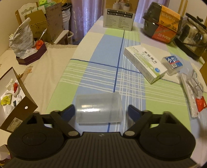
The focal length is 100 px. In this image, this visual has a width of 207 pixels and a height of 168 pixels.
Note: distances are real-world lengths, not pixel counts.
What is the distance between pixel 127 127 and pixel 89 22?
150.6 cm

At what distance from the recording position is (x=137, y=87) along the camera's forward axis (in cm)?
20.9

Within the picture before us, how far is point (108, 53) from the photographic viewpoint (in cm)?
27.0

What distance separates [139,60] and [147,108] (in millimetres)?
121

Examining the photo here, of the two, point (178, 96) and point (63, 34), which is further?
point (63, 34)

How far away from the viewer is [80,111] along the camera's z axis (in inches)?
5.17

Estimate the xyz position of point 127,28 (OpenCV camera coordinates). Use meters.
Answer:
(0.118, -0.244, 0.378)

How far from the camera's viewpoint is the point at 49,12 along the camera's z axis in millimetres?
627

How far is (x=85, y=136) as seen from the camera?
57 millimetres

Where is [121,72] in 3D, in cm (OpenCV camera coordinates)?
(4.8, -2.6, 23.2)

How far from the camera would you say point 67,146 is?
46 millimetres

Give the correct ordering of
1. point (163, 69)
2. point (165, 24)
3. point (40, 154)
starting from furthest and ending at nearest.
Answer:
point (165, 24), point (163, 69), point (40, 154)

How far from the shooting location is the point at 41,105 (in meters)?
0.427

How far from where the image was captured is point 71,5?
3.322ft

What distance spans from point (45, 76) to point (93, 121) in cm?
53.2

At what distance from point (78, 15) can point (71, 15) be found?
0.109 m

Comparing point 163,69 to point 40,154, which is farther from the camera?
point 163,69
